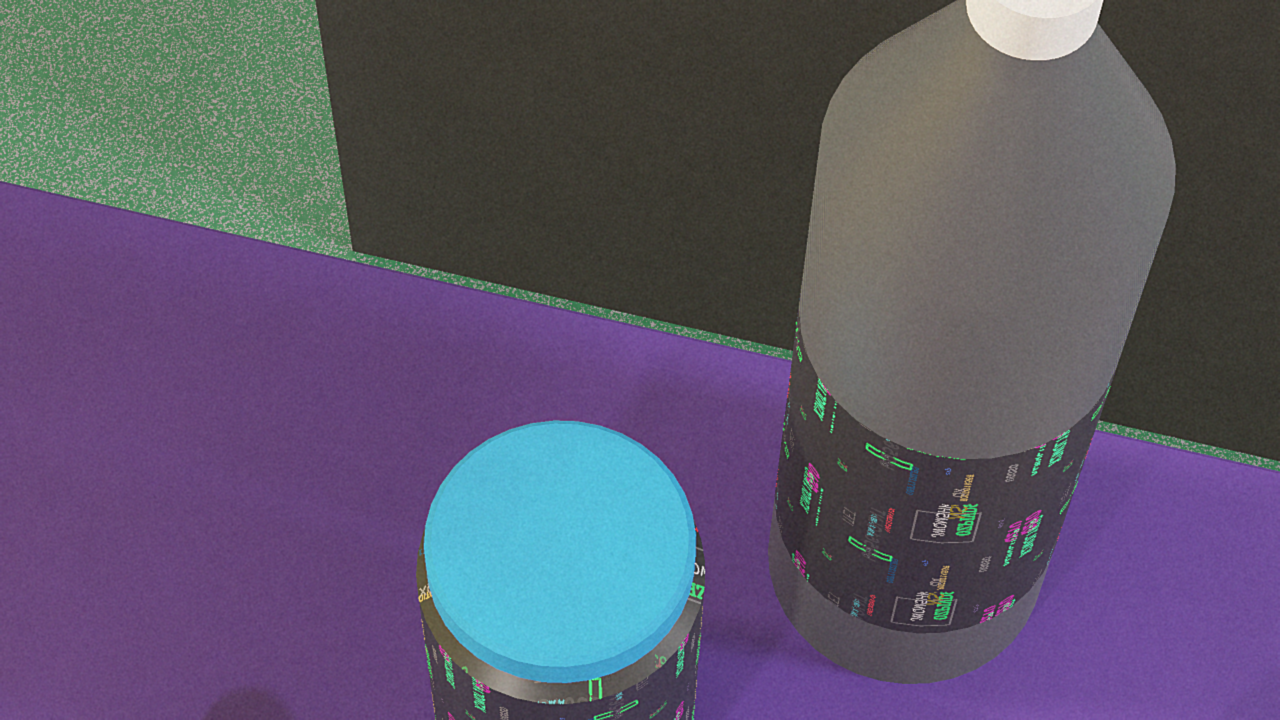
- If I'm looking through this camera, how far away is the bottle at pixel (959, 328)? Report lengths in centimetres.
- 66.5 centimeters
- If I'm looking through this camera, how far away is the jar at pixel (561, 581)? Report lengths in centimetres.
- 72.9 centimeters
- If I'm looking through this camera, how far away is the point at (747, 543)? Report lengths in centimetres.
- 88.2 centimeters
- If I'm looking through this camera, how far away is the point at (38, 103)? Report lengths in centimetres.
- 170.0 centimeters
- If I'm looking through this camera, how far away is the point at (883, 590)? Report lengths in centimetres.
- 80.3 centimeters
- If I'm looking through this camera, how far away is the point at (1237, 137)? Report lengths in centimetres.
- 133.4 centimeters
